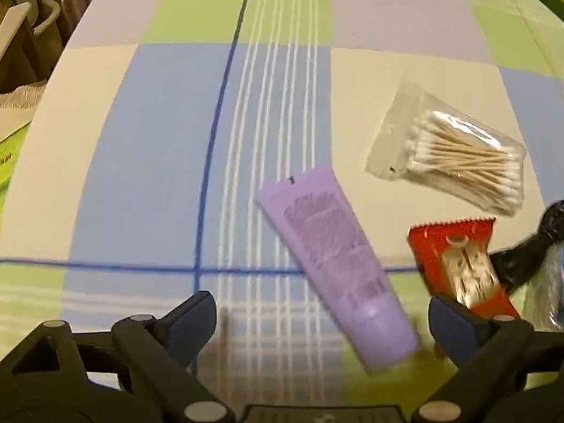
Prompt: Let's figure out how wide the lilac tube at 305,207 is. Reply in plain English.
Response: It's about 3.4 cm across.

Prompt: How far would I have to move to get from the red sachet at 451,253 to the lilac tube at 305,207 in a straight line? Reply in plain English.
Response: Estimated: 7.9 cm.

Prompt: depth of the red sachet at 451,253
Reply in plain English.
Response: 19.9 cm from the camera.

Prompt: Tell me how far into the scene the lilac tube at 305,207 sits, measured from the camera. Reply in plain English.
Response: Looks like 20.5 cm.

